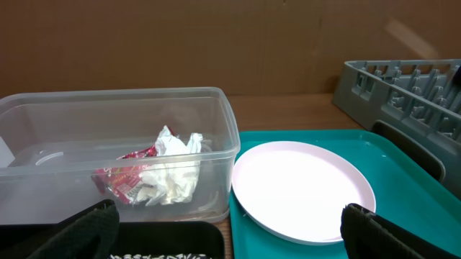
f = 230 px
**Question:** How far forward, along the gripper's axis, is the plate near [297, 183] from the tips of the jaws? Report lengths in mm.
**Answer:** 196 mm

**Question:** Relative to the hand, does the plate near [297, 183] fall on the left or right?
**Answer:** right

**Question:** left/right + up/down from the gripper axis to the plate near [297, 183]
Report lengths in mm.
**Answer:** right 95 mm; down 143 mm

